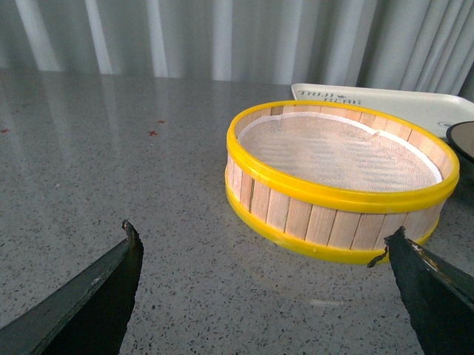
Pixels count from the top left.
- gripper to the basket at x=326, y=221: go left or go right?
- Right
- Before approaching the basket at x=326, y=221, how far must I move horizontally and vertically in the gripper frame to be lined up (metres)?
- Right: 0.059 m, then down: 0.067 m
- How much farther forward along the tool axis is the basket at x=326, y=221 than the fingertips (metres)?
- Roughly 0.099 m
